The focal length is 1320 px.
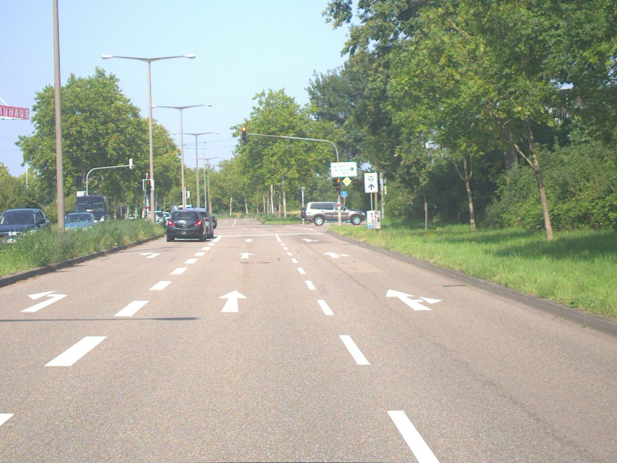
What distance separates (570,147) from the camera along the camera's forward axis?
5713 cm

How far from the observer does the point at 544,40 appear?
2486cm

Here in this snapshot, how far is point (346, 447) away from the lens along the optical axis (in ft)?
27.7

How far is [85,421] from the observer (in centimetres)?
950

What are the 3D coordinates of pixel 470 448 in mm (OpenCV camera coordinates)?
(1036, 1373, 8464)

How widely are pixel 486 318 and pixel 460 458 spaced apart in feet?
33.4

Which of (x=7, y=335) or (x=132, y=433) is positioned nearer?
(x=132, y=433)

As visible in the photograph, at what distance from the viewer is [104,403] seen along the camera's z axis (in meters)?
10.3

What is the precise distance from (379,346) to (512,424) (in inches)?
210

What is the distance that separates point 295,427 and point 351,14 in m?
53.0

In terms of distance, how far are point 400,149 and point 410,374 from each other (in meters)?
50.8

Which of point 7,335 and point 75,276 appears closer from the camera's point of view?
point 7,335

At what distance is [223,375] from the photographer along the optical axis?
1209cm

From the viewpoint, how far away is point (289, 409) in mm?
10117

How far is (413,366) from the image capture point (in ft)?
42.0

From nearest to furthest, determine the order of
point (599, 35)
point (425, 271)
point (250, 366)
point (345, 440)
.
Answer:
point (345, 440) < point (250, 366) < point (599, 35) < point (425, 271)

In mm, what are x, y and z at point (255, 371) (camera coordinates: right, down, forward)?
(-492, 1295, 12285)

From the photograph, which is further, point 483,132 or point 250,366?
point 483,132

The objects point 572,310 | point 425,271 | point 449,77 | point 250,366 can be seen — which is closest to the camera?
point 250,366

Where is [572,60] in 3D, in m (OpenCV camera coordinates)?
(4.62, -2.97, 23.21)

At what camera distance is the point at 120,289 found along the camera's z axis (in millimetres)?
24490

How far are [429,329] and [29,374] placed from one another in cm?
591

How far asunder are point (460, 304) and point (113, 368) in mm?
9045
